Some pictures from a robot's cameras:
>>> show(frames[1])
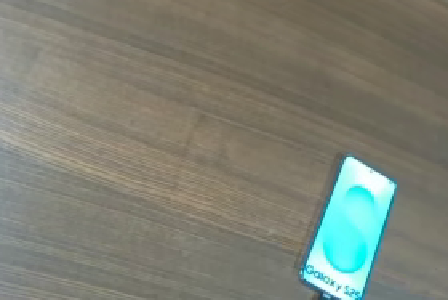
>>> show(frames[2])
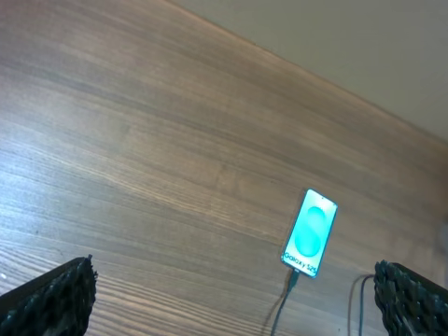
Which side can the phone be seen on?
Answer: Right
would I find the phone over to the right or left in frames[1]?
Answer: Right
